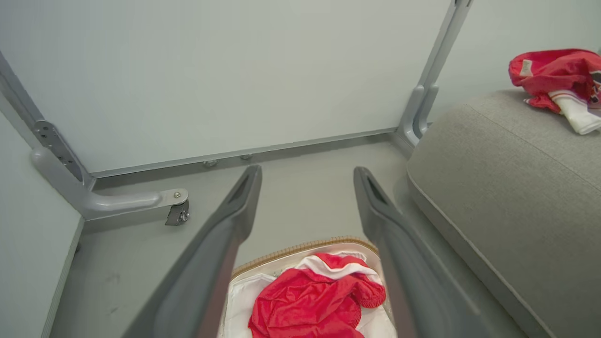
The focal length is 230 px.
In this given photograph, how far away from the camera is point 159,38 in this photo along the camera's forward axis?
42.2 cm

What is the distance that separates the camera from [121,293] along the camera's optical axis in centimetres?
43.6

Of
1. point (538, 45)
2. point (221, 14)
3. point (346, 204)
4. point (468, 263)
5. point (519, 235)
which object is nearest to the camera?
point (519, 235)

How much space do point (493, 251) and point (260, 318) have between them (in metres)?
0.437

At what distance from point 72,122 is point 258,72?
0.414 metres

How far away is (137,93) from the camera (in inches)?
18.52

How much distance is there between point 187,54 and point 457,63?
2.599 ft

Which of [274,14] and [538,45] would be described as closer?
[274,14]

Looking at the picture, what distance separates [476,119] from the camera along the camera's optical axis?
0.438m

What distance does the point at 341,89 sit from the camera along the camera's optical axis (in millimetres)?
646

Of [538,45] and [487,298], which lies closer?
[487,298]

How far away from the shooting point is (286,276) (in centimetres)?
37.4

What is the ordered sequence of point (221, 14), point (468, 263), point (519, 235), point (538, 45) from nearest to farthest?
point (519, 235), point (221, 14), point (468, 263), point (538, 45)

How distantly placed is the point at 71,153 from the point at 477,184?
86.3 centimetres

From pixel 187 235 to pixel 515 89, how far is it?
0.812m

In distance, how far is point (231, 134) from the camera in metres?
0.618

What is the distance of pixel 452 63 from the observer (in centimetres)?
72.5

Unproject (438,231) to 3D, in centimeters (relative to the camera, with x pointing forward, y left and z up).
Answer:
(60.1, -35.9, -19.1)

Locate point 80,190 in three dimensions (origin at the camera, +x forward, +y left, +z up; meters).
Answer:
(0.431, 0.446, -0.062)

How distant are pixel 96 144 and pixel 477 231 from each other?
0.842 meters

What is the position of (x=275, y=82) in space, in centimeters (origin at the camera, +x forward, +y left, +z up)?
(56.5, 6.9, 19.1)

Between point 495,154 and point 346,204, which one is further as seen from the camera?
point 346,204

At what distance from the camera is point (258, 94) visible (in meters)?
0.569
